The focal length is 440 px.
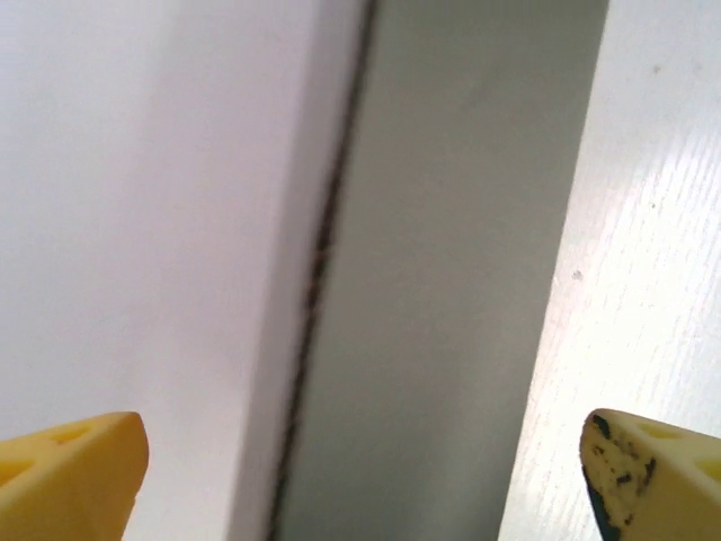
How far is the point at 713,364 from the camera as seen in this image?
164 millimetres

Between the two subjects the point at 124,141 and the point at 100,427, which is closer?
the point at 100,427

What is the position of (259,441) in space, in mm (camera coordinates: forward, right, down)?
(183, -40, 71)

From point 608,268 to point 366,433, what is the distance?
0.372ft

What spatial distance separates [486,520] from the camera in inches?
6.87

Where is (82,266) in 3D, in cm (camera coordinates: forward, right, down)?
(18.7, -11.7, -0.2)

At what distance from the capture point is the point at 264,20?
0.176 meters

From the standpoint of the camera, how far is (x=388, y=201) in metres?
0.172

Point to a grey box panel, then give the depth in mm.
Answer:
(451, 282), 171 mm

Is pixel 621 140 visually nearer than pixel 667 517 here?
No

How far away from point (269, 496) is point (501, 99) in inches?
7.25

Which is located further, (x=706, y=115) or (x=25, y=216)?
(x=25, y=216)

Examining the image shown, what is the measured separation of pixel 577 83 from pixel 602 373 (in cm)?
11.0

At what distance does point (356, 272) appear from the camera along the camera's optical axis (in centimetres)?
17.5

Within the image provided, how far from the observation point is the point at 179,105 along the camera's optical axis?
0.180 metres

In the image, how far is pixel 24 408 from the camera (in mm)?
192

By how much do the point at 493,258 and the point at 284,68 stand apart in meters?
0.112

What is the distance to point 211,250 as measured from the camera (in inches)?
7.15
